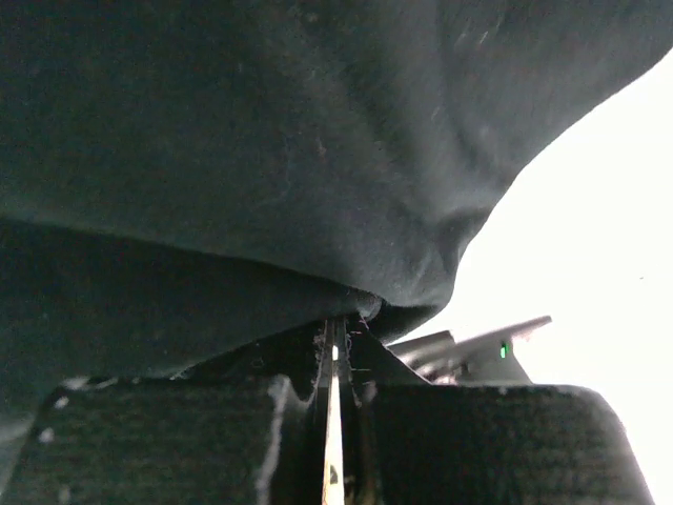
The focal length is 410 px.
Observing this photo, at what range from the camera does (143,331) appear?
4.38 inches

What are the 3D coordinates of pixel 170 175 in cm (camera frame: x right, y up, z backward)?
(-3.8, 1.6, -9.3)

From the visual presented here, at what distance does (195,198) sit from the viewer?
0.098m

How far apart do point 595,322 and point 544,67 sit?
565 mm

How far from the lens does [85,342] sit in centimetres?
10.9

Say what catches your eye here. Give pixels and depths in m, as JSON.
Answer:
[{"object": "black cloth", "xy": [264, 158], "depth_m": 0.102}]

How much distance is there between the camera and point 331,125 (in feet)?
0.354

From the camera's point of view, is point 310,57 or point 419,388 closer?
point 419,388

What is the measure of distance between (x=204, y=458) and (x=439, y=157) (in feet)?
0.406

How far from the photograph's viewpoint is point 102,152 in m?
0.085

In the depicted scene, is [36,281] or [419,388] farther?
[36,281]

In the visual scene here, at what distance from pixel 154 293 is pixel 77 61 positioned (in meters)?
0.058

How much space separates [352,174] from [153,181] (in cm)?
5.4

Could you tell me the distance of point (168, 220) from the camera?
9.7 cm

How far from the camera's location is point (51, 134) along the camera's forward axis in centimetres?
7.9

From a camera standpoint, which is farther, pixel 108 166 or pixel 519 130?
pixel 519 130

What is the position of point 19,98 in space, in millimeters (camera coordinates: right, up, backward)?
(-57, 27, -74)

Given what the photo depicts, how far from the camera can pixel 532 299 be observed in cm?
34.6
